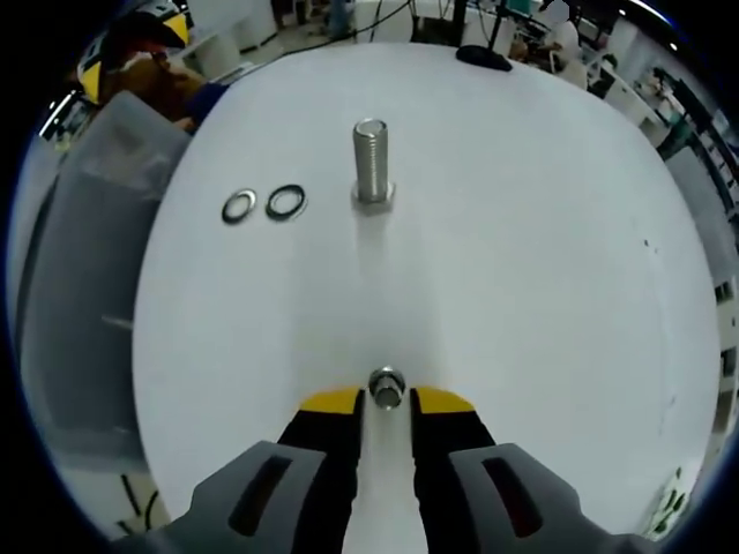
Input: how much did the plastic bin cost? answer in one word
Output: unknown
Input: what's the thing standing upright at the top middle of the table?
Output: a silver metal bolt
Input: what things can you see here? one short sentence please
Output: there's a white table with a bolt standing on it, two metal rings, a small metal part near the gripper's yellow-tipped fingers, and a translucent plastic bin to the left.
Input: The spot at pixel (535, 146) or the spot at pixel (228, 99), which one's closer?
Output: spot at pixel (535, 146)
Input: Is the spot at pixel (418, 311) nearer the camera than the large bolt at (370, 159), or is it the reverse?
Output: large bolt at (370, 159)
